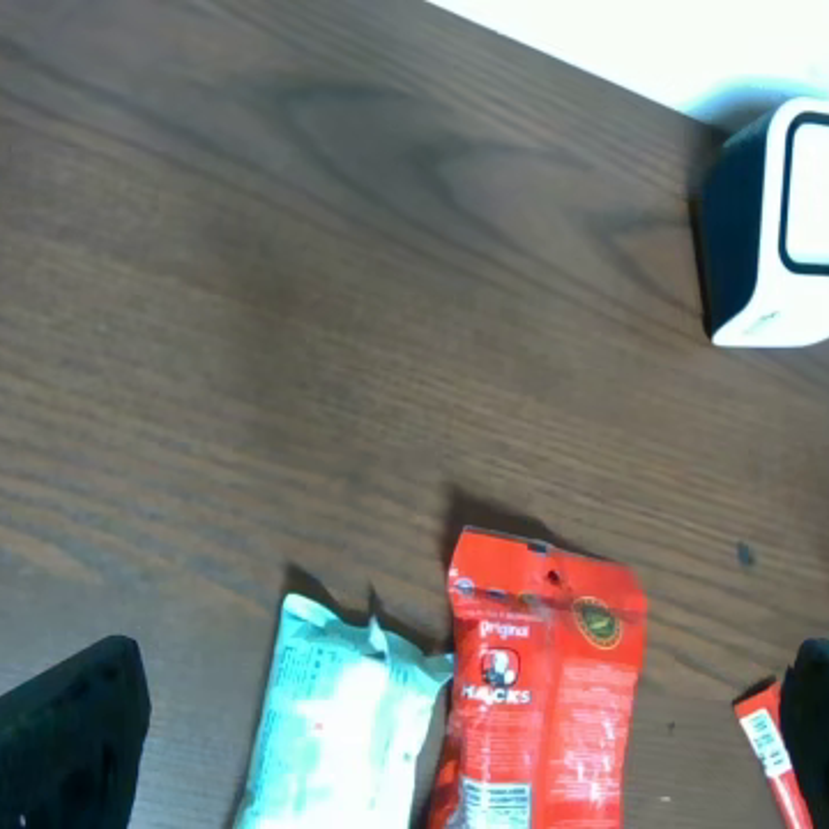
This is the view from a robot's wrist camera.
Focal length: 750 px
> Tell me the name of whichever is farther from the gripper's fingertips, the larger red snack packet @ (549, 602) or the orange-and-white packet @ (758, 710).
orange-and-white packet
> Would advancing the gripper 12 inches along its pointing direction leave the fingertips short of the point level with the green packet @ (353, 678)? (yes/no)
No.
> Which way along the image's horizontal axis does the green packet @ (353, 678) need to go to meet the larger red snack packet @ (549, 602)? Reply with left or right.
right
